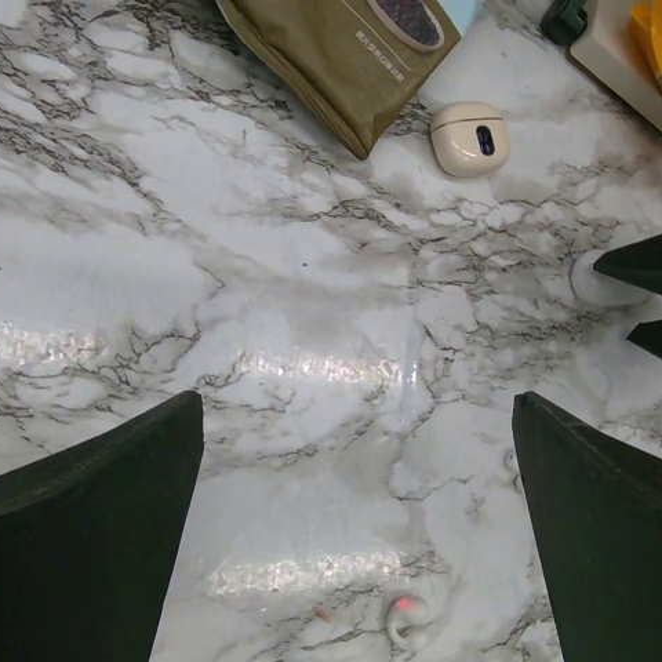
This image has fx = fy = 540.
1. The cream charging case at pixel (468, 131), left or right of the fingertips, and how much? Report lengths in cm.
right by 5.9
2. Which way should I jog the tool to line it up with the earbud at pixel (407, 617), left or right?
right
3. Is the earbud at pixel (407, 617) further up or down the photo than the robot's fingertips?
down
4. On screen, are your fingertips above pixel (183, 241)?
no
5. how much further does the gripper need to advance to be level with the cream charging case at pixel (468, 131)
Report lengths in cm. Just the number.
22.4
